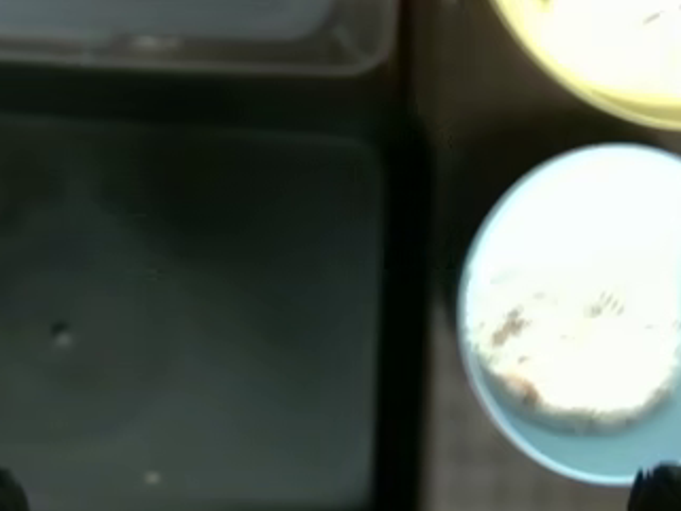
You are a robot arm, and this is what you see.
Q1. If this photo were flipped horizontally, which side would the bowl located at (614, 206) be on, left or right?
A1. Left.

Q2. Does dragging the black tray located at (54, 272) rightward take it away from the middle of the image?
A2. No.

